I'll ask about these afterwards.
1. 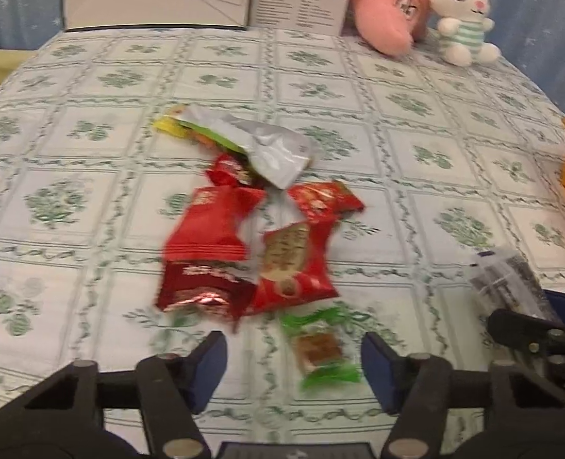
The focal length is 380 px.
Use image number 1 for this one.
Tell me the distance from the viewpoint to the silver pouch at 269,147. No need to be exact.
approx. 27 cm
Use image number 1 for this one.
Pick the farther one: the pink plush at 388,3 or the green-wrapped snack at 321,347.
the pink plush
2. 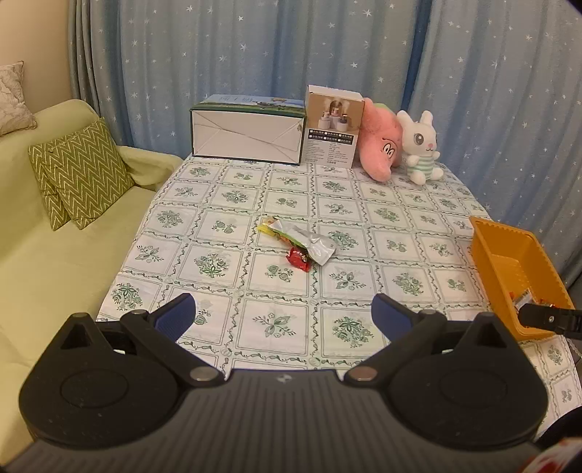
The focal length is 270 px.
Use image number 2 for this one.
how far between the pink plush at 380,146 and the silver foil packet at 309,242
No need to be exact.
approx. 38 cm
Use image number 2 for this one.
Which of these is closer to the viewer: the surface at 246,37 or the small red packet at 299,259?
the small red packet at 299,259
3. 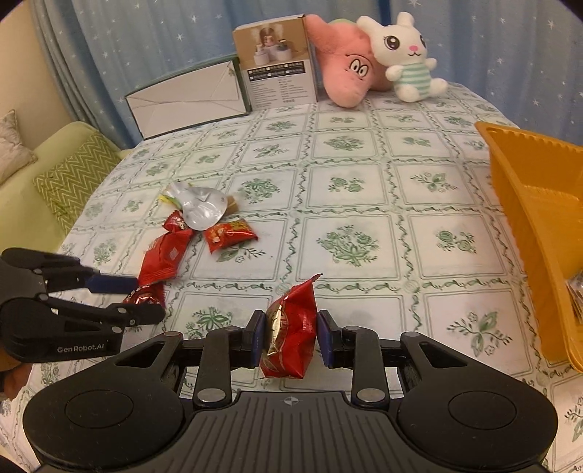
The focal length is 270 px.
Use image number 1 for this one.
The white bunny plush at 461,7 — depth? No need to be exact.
approx. 46 cm
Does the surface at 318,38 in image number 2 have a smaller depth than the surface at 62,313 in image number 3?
no
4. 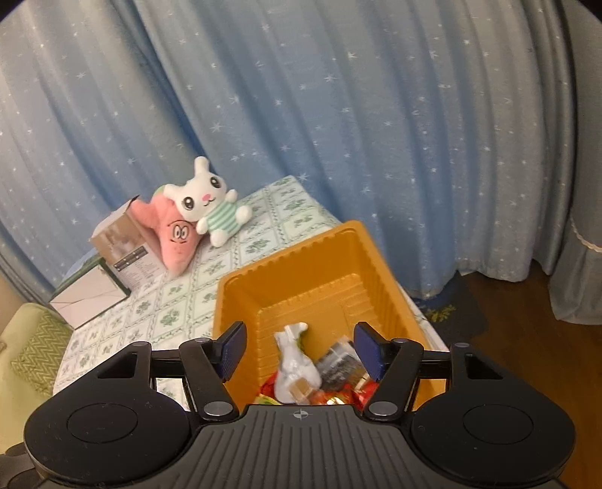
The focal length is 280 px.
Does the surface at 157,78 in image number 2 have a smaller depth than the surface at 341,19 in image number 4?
no
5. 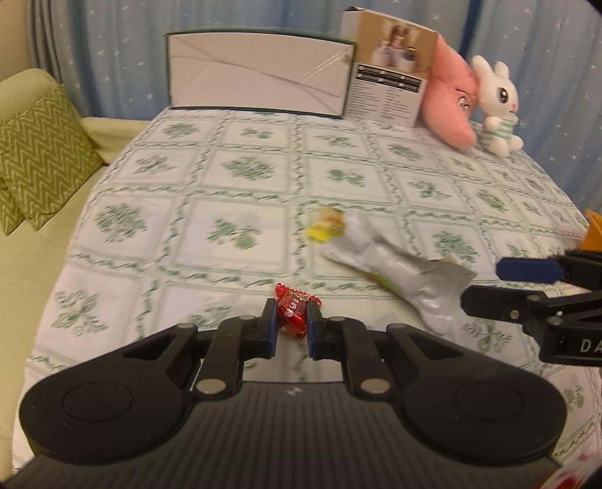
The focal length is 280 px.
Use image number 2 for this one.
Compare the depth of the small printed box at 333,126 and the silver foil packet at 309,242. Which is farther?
the small printed box
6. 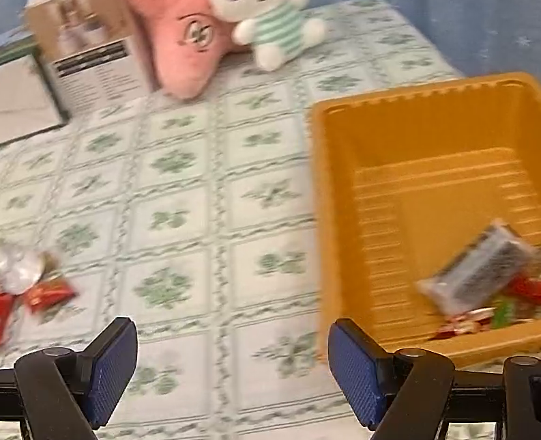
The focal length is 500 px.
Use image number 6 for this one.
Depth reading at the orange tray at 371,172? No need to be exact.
approx. 48 cm
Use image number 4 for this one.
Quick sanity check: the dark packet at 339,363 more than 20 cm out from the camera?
yes
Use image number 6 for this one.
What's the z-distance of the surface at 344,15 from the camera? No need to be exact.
approx. 78 cm
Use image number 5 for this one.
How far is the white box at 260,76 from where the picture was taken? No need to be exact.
approx. 36 cm
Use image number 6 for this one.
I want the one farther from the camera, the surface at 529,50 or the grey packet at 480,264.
the surface at 529,50
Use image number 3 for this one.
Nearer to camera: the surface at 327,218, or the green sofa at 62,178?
the surface at 327,218
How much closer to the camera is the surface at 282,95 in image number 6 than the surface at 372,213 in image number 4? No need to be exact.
30 cm
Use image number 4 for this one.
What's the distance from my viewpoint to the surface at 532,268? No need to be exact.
approx. 100 cm
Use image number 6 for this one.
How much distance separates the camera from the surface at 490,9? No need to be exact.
approx. 85 cm
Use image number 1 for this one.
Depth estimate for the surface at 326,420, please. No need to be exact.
approx. 17 cm
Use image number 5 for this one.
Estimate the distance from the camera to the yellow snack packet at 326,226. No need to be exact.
approx. 23 cm
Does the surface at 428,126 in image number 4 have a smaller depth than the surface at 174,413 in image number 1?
no
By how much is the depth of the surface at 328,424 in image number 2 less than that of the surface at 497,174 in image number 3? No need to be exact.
17 cm
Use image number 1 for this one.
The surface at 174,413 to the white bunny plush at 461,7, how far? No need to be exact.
approx. 60 cm
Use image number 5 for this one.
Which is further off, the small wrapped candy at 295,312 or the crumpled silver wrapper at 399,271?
the crumpled silver wrapper
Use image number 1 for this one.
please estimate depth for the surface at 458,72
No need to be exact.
approx. 51 cm
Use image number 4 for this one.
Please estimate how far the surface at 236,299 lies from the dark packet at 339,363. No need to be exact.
approx. 18 cm
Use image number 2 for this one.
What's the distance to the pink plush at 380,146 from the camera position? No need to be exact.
approx. 64 cm
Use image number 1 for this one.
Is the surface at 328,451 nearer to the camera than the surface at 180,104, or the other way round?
the surface at 328,451
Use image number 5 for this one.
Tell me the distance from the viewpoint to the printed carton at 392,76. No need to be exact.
approx. 38 cm
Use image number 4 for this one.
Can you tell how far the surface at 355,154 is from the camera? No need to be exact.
approx. 80 cm
